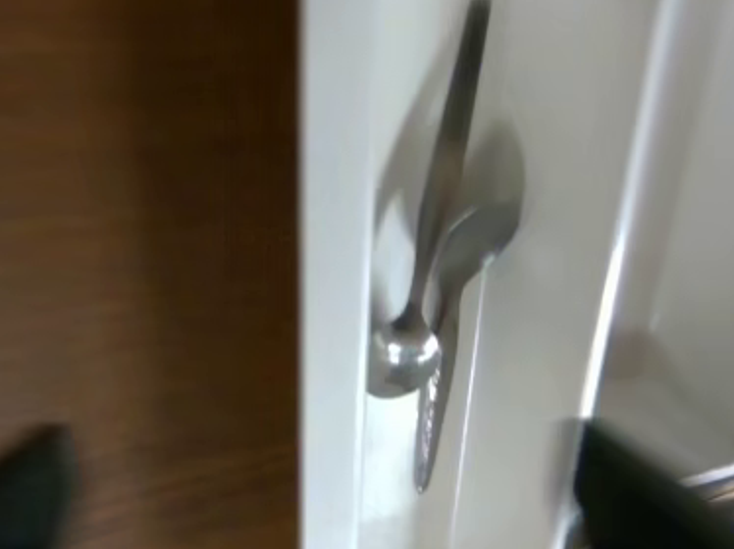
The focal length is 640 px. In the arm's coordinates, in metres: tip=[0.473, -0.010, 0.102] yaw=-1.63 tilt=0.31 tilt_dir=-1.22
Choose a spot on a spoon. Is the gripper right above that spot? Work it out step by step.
Spoon: pixel (481, 234)
Going straight down, the gripper lands at: (218, 224)
Error right in the image ~ 0.084 m
Error up in the image ~ -0.006 m
Image right, in the arm's axes = (cos(yaw), sin(yaw)) = (cos(-1.63), sin(-1.63)) = (-0.059, -0.998)
Image up, in the arm's axes = (-sin(yaw), cos(yaw)) = (0.998, -0.059)
Move = error right * image right + error up * image up = 0.084 * (-0.059, -0.998) + (-0.006) * (0.998, -0.059) = (-0.011, -0.083) m
Target = tip + move = (0.473, -0.010) + (-0.011, -0.083) = (0.462, -0.093) m
Length of the move = sqrt((-0.011)**2 + (-0.083)**2) = 0.084 m
Lined up (within 0.02 m)? 0.084 >= 0.02, so no
